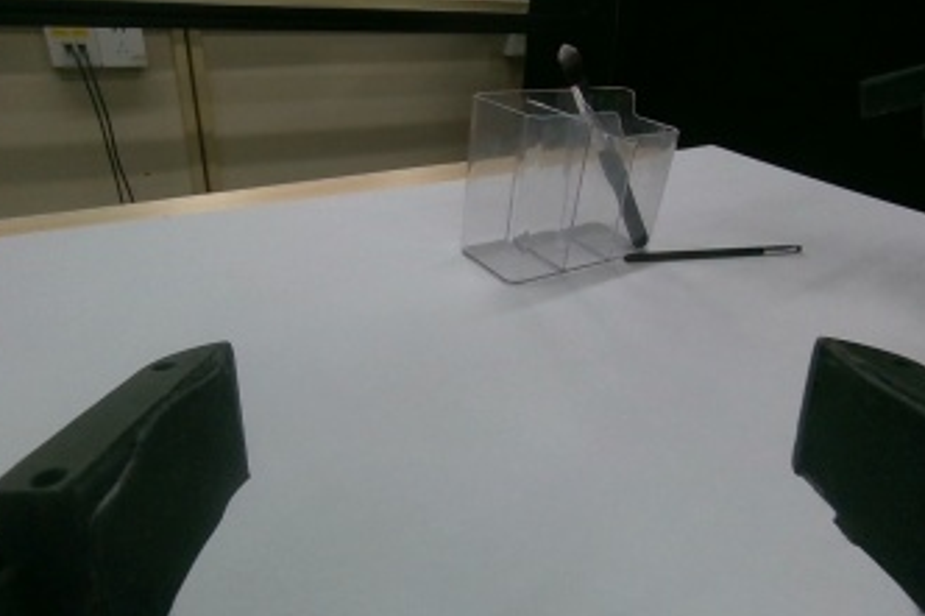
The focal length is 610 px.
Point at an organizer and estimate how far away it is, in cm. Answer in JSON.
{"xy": [569, 176], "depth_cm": 34.5}
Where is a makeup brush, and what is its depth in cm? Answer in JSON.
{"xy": [614, 165], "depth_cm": 36.0}
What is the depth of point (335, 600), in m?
0.181
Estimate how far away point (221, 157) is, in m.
1.428
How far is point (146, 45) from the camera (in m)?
1.237
